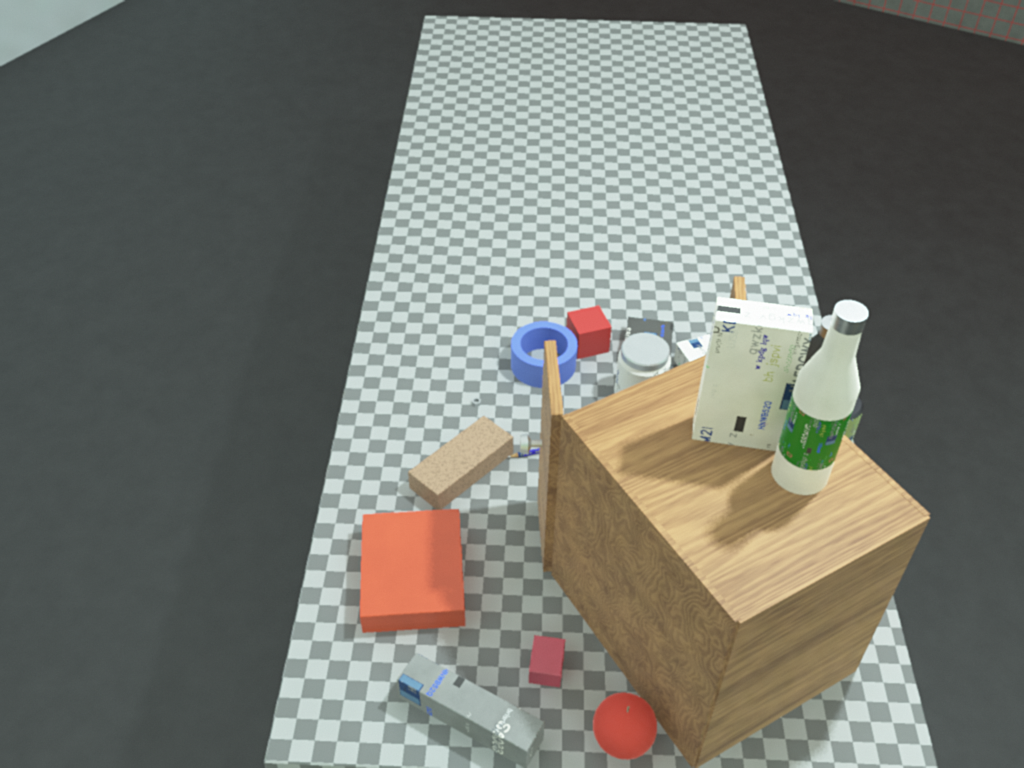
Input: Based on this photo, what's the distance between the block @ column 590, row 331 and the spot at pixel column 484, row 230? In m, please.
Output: 0.39
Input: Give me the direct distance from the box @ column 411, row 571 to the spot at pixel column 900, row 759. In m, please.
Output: 0.63
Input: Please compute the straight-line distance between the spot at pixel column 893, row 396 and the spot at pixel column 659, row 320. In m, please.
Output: 1.13
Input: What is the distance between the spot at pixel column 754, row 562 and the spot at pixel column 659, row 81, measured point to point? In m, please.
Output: 1.56
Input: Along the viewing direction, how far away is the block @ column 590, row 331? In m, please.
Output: 1.65
